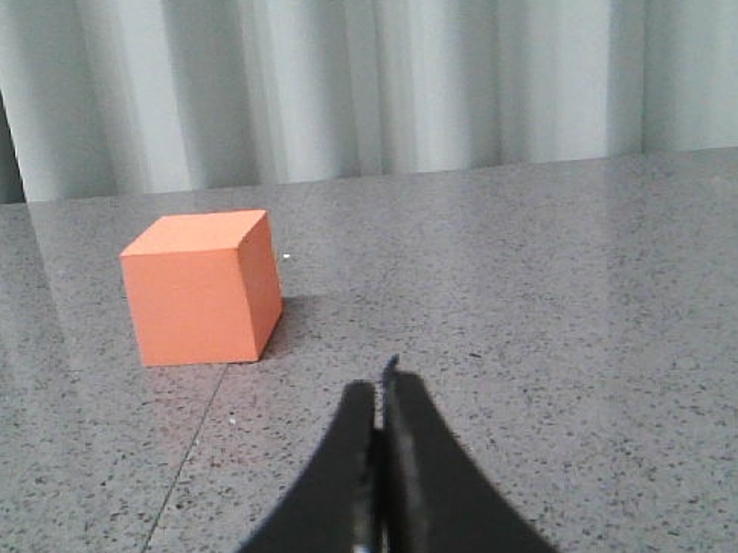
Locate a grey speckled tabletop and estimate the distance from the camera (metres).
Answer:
(621, 306), 0.405 metres

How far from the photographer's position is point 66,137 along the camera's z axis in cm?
71.5

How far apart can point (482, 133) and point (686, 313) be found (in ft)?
1.15

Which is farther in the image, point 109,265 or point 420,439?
point 109,265

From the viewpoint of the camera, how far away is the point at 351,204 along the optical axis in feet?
2.08

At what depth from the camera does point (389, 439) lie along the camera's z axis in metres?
0.09

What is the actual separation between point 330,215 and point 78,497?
0.35 m

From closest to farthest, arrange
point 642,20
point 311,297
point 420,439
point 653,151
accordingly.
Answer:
point 420,439 < point 311,297 < point 642,20 < point 653,151

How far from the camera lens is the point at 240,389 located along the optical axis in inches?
14.33

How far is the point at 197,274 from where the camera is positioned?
0.37 meters

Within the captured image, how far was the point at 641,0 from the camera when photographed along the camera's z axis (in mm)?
654

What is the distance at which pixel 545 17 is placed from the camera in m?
0.66

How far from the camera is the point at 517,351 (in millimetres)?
371

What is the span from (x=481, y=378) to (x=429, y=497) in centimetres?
27.4

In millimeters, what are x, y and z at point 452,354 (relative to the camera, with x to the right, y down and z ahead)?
(41, 38, 374)

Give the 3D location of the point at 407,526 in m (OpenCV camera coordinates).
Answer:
(0.004, 0.025, 0.079)

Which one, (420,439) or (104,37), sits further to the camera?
(104,37)

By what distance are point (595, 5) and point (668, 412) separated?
43.7 centimetres
